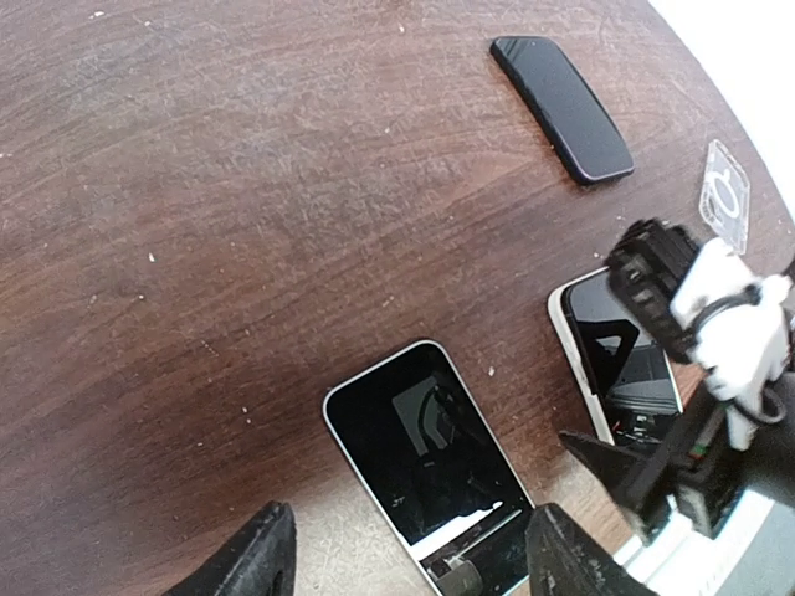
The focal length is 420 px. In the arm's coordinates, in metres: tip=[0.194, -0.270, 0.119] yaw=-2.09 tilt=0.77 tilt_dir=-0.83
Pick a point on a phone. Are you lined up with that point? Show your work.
Phone: pixel (410, 428)
Spot straight below the gripper: (349, 481)
Error right in the picture ~ 0.029 m
Error up in the picture ~ 0.027 m
Picture right, in the arm's axes = (cos(yaw), sin(yaw)) = (cos(-2.09), sin(-2.09)) = (-0.496, -0.868)
Picture up, in the arm's axes = (-sin(yaw), cos(yaw)) = (0.868, -0.496)
Move = error right * picture right + error up * picture up = 0.029 * (-0.496, -0.868) + 0.027 * (0.868, -0.496) = (0.009, -0.039) m
Target = tip + move = (0.194, -0.270) + (0.009, -0.039) = (0.203, -0.309) m
Length of the move = sqrt(0.009**2 + (-0.039)**2) = 0.040 m
Lined up (within 0.02 m)? 0.040 >= 0.02, so no
